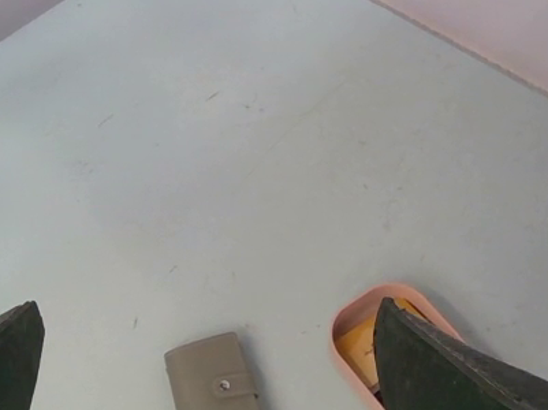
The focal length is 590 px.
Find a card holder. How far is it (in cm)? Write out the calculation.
Pixel: (209, 375)
Opposite edges: (175, 406), (256, 386)
Apparent size = √((256 - 175)² + (406 - 386)²) = 83 px
Physical size ≈ 7.7 cm
Distance from the camera = focal length × physical size / apparent size = 590 × 7.7 / 83 = 54.7 cm
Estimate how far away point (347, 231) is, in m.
0.64
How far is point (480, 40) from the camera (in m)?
0.74
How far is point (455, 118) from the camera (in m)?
0.70
